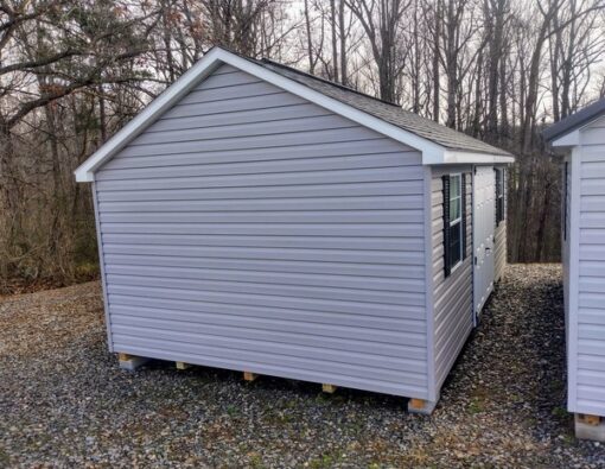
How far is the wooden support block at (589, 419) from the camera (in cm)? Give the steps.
Edges: (577, 416), (601, 421)
Physical size ≈ 18.8 cm
Size in the image = sqrt((601 - 577)^2 + (421 - 416)^2) = 25 px
Focal length ≈ 490 px
Distance from the camera = focal length * physical size / size in the image = 490 * 18.8 / 25 = 368.5 cm
